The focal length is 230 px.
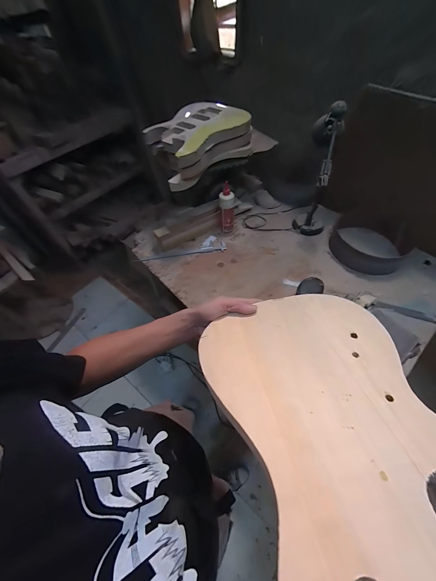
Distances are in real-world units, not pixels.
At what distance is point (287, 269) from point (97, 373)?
0.777 m

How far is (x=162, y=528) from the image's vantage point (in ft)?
0.878

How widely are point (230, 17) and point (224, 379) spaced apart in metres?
1.590

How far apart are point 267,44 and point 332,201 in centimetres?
76.0

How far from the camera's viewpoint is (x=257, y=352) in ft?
1.185

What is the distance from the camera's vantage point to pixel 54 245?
1671mm

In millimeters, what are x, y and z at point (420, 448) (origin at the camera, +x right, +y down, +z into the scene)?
(216, 169, 245)

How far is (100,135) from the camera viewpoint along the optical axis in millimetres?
1509

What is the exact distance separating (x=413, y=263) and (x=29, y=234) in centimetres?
222.4

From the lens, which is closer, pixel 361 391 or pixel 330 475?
pixel 330 475

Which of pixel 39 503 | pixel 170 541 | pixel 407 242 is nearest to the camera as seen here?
pixel 39 503

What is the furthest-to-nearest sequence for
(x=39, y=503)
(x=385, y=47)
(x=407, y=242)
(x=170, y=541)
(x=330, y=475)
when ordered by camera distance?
(x=407, y=242) → (x=385, y=47) → (x=170, y=541) → (x=330, y=475) → (x=39, y=503)

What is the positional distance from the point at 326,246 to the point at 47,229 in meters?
1.729

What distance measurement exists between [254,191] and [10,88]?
1.281 meters

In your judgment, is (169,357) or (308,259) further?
(169,357)

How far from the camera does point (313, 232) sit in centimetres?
107.0

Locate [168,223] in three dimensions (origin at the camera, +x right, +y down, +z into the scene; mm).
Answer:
(-218, -296, 1018)

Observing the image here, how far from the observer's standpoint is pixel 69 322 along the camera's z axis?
1.648m

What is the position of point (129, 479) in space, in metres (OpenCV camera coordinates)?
(-0.103, 0.220, 0.267)

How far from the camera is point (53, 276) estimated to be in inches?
71.39

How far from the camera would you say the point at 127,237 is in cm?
157.7

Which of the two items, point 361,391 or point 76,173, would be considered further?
point 76,173

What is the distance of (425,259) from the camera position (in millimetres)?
926
